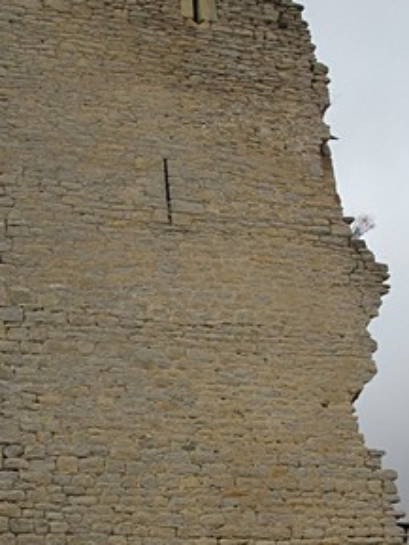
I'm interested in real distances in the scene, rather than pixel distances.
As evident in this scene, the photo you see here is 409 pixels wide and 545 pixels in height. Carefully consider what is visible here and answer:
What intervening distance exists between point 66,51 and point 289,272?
12.0ft

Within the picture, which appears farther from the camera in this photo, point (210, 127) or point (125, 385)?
point (210, 127)

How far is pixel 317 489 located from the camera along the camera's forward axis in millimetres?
9888

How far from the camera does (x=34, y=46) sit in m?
10.9

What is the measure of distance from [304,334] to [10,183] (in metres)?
3.67

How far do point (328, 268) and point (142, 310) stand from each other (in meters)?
2.51

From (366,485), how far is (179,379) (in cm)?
235

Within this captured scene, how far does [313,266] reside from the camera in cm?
1117

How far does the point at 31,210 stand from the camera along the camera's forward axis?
395 inches

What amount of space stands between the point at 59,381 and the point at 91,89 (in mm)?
3650

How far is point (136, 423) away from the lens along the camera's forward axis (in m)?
9.38

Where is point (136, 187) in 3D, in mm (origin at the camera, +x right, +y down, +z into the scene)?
(-772, -960, 10665)

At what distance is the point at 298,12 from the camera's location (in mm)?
12827

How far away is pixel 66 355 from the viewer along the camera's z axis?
9429mm

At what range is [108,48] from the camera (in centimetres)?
1130

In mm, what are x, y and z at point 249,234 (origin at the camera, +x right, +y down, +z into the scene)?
(525, -437, 11018)

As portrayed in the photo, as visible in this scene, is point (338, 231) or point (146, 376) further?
point (338, 231)

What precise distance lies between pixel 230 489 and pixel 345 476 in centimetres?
138

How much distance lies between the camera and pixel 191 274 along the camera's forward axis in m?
10.5

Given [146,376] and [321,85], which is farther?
[321,85]

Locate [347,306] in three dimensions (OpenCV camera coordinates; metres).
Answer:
(1.67, 0.40, 11.07)
